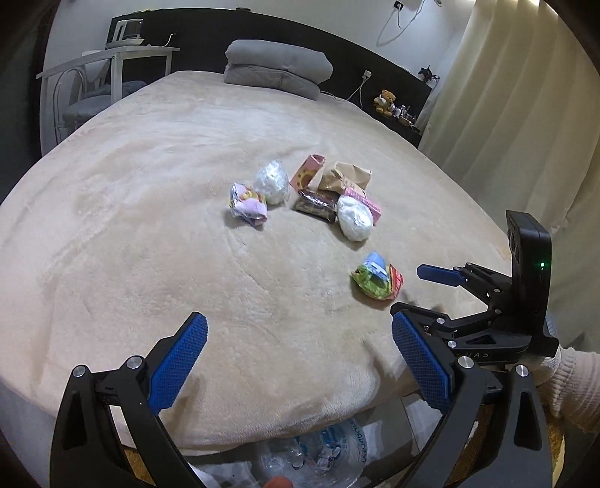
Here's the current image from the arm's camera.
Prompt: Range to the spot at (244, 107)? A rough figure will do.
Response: 0.65 m

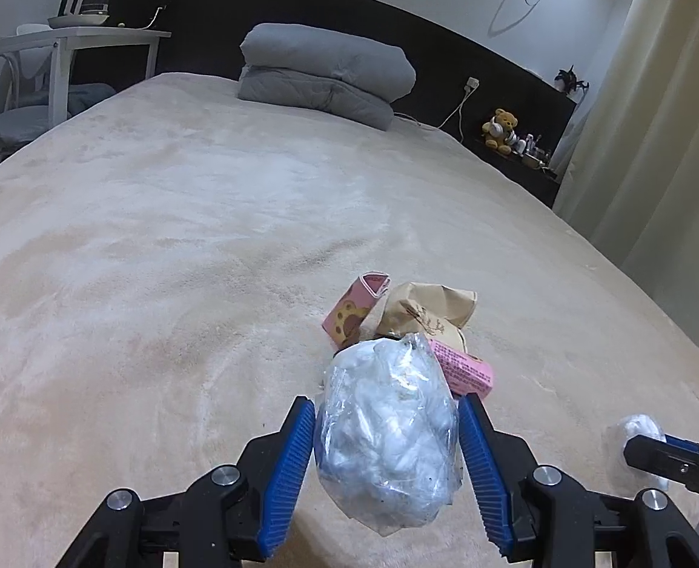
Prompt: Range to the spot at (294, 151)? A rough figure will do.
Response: 0.74 m

